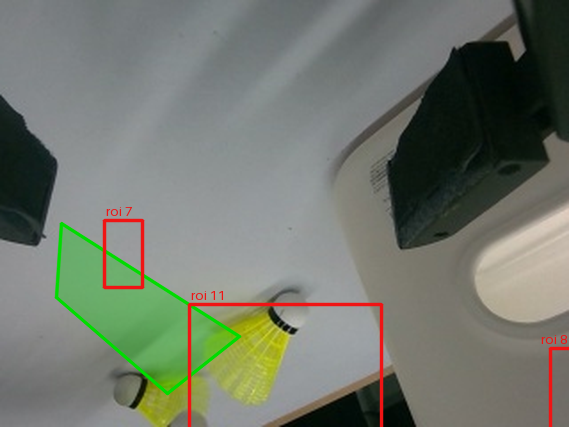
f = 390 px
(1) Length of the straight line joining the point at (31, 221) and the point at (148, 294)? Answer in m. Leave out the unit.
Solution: 0.189
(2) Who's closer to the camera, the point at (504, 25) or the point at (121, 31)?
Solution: point at (121, 31)
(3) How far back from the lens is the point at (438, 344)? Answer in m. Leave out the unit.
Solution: 0.141
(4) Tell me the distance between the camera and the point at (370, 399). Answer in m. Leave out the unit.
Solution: 1.807
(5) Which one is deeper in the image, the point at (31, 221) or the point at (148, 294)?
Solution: point at (148, 294)
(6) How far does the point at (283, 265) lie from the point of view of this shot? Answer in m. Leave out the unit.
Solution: 0.267
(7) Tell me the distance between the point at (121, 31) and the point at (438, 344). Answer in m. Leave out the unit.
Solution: 0.158
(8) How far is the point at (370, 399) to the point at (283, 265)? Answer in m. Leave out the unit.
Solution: 1.786
